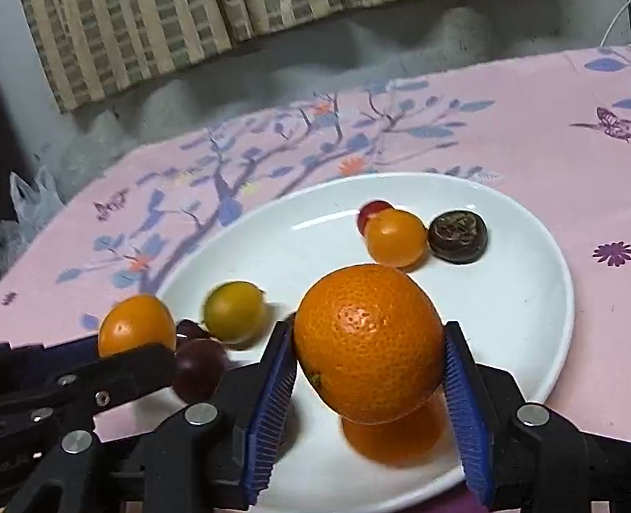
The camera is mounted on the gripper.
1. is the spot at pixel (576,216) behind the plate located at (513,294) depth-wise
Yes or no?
yes
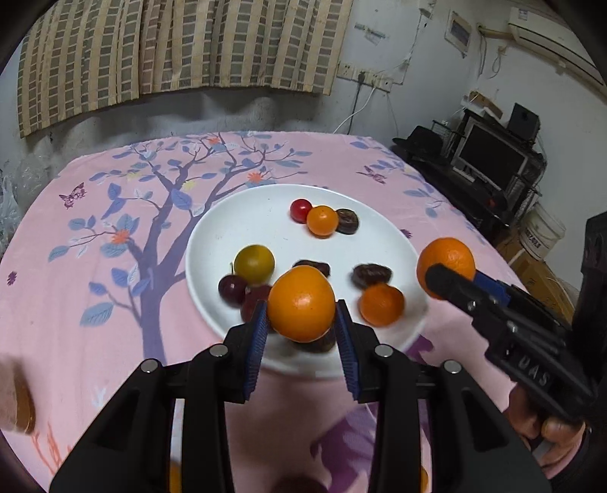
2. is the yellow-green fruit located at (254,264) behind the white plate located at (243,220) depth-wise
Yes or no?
no
